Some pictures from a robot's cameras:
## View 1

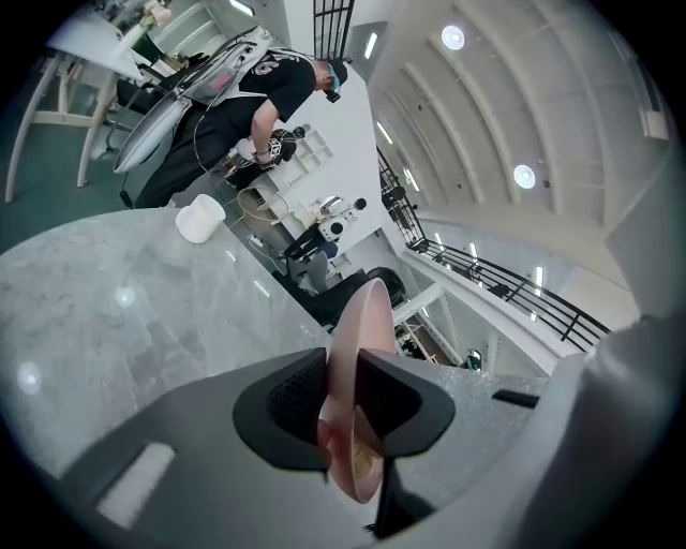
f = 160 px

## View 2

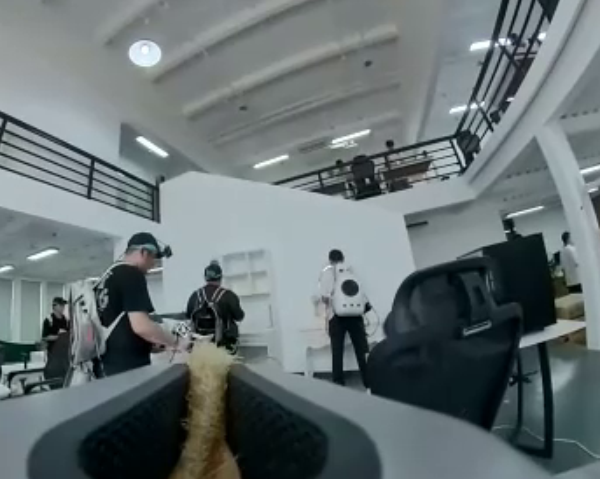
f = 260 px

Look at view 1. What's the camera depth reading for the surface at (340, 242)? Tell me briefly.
Around 3.71 m.
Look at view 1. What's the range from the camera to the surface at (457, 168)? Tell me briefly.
The camera is 4.00 m from the surface at (457, 168).
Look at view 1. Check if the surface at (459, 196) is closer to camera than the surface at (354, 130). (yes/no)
no
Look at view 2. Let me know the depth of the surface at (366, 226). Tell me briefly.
3.63 m or so.
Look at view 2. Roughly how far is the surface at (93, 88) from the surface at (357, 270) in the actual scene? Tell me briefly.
I'd say 5.05 m.
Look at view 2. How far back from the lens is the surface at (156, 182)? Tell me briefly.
It's roughly 4.57 m from the lens.
